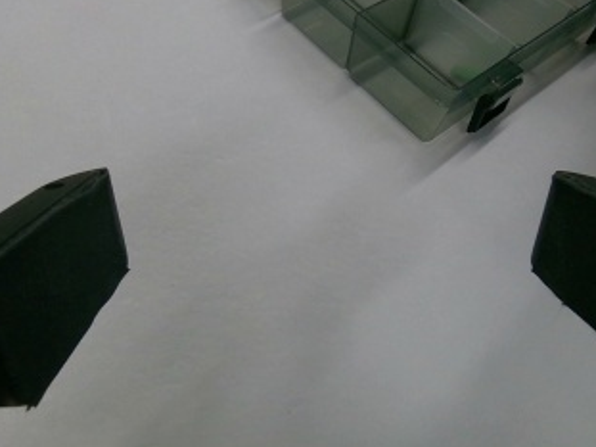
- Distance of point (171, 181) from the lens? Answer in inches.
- 7.9 inches
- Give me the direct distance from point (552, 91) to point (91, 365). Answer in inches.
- 11.0 inches
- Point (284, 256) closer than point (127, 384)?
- No
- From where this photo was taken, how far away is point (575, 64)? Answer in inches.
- 10.0 inches
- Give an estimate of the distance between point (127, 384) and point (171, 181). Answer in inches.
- 3.6 inches
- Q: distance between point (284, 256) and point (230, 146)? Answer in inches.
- 2.6 inches
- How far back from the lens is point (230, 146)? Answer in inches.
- 8.3 inches
